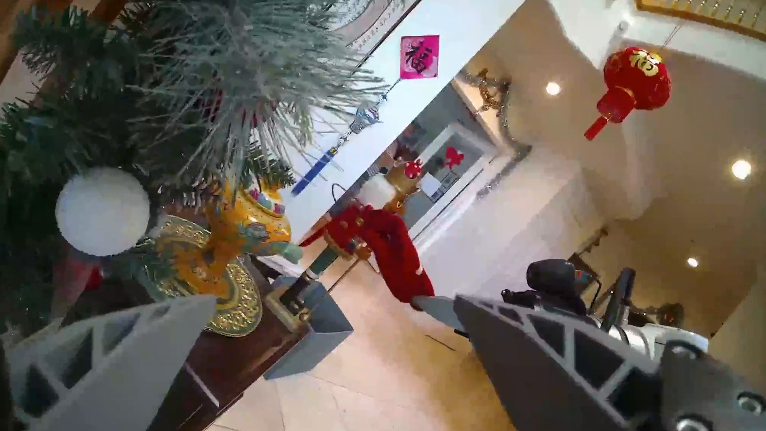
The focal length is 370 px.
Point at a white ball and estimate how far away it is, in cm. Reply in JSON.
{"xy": [102, 204], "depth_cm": 25.2}
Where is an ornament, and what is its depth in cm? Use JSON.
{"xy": [635, 75], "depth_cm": 175.6}
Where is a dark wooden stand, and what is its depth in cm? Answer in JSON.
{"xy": [221, 367], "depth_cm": 47.0}
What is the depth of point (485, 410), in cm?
328.4
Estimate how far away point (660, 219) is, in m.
3.362
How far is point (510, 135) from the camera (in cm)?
387.3
